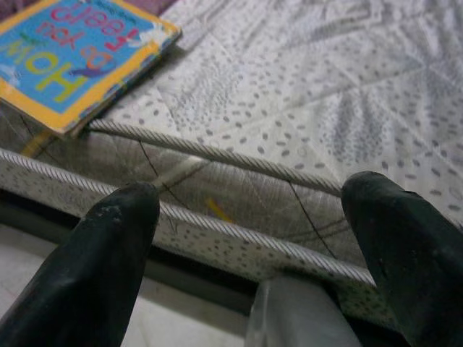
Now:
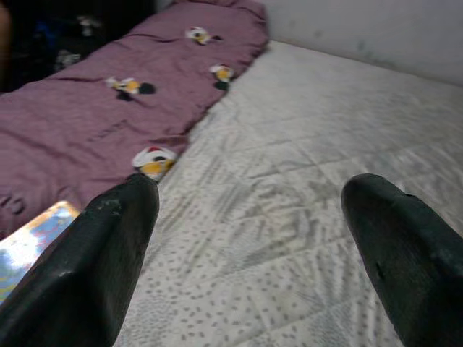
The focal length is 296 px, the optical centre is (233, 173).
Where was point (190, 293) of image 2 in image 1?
[254, 62]
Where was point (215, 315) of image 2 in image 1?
[289, 77]
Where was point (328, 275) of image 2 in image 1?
[419, 41]
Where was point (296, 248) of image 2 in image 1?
[373, 23]
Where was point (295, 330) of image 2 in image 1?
[392, 84]
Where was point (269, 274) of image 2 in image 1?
[346, 43]
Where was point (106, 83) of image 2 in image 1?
out of view
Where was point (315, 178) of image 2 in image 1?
out of view
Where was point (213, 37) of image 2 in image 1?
out of view
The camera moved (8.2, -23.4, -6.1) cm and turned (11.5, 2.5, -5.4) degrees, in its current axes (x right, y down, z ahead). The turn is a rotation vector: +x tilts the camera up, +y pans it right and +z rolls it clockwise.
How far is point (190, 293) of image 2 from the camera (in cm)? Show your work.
Same point in image 1: (254, 62)
Lens distortion: small
With the camera's turn undone = (254, 62) rotated by (-11.5, -2.5, 5.4) degrees = (247, 128)
Shift in y = 128 − 293 = -165 px
Pixels from centre = 128 − 173 = -45 px
Depth = (focal length × move down − pixels from centre × move ahead) ÷ shift = (296 × (-23.4) − (-45) × (-6.1)) ÷ (-165) = (-6926.4 − 274.5) ÷ (-165) = -7200.9 ÷ (-165) = 43.6 cm
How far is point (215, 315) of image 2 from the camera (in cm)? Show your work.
Same point in image 1: (289, 77)
Lens distortion: small
With the camera's turn undone = (289, 77) rotated by (-11.5, -2.5, 5.4) degrees = (279, 145)
Shift in y = 145 − 315 = -170 px
Pixels from centre = 145 − 173 = -28 px
Depth = (focal length × move down − pixels from centre × move ahead) ÷ shift = (296 × (-23.4) − (-28) × (-6.1)) ÷ (-170) = (-6926.4 − 170.8) ÷ (-170) = -7097.2 ÷ (-170) = 41.7 cm
